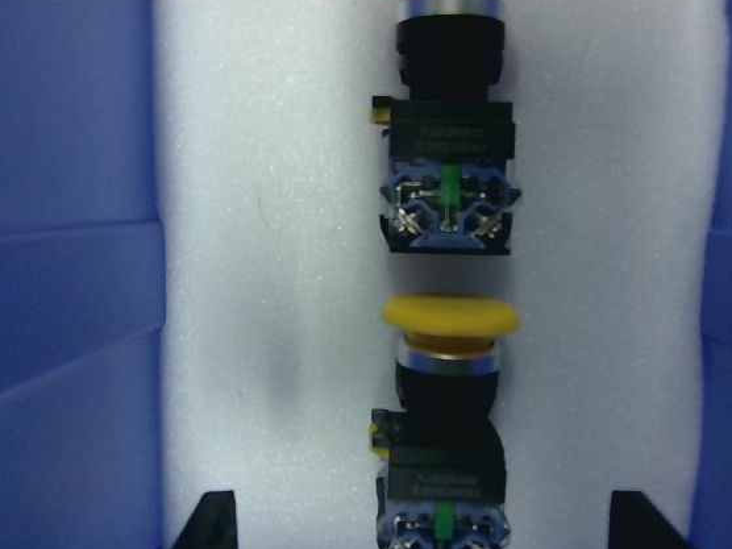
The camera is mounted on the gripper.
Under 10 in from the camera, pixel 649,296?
yep

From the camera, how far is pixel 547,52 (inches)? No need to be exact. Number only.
7

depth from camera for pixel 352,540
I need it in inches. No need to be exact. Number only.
8

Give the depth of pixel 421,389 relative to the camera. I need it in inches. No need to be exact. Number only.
7

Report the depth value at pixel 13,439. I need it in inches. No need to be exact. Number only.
5

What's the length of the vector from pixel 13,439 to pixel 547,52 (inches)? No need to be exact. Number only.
7

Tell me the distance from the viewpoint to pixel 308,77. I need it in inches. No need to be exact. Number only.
7

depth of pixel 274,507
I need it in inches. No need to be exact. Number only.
8

